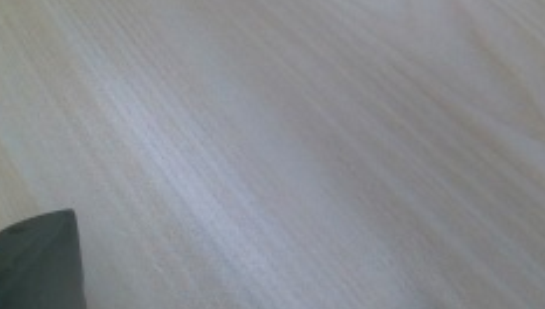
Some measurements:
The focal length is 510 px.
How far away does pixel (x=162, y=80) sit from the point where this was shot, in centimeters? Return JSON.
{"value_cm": 15.7}
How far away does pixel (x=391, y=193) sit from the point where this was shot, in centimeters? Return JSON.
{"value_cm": 14.1}
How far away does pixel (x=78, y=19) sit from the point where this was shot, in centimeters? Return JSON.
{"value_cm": 16.8}
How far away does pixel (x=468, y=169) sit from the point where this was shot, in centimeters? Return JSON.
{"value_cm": 14.6}
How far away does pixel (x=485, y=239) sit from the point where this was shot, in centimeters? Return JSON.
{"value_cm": 13.5}
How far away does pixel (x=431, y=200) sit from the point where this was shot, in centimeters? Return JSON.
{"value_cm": 14.0}
